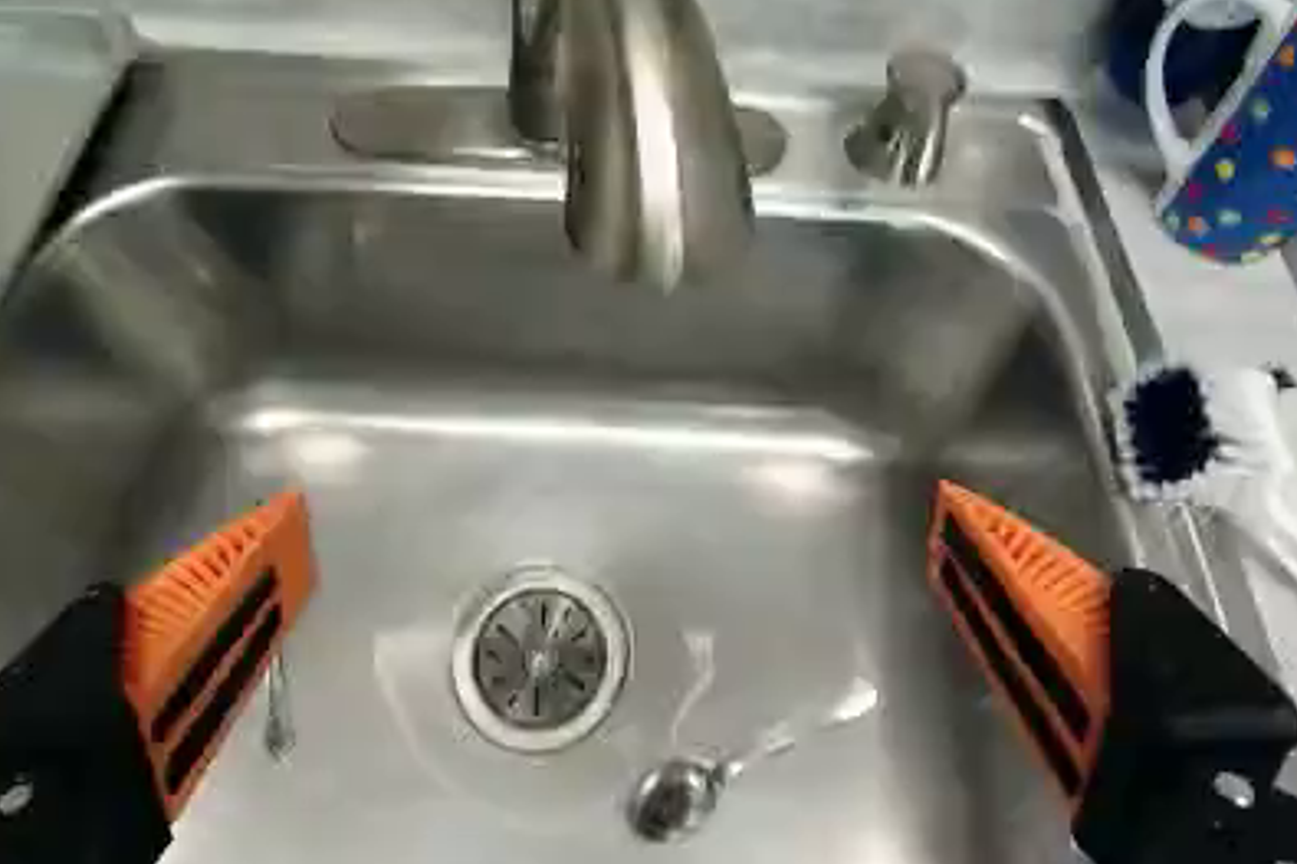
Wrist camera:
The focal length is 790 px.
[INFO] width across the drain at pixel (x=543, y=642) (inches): 4.2
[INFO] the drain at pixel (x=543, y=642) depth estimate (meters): 0.502
